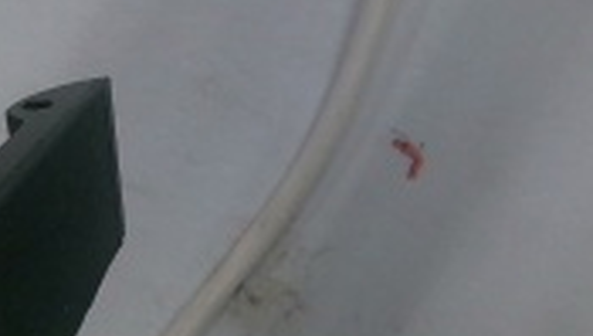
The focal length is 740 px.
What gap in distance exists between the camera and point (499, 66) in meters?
0.190

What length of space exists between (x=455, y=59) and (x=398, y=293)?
6.3 centimetres

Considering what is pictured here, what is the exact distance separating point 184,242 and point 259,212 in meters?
0.022

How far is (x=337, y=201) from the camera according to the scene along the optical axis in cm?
19.5

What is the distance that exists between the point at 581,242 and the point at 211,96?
104 mm

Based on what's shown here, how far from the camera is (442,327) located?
0.192 metres

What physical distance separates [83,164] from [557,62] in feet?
0.437

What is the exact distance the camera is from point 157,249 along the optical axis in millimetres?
200

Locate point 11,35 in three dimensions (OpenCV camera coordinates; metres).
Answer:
(-0.079, -0.037, 0.204)

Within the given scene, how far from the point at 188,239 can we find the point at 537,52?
0.342 ft

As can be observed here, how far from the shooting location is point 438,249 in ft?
0.630

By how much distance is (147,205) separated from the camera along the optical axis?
7.89 inches

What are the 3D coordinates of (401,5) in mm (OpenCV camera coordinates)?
(28, -43, 192)

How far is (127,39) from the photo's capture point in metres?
0.201

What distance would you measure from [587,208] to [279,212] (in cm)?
8.0

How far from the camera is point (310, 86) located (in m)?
0.195

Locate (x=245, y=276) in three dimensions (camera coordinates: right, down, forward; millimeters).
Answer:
(-13, 28, 197)

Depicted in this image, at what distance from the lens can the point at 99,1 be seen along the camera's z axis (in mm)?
201
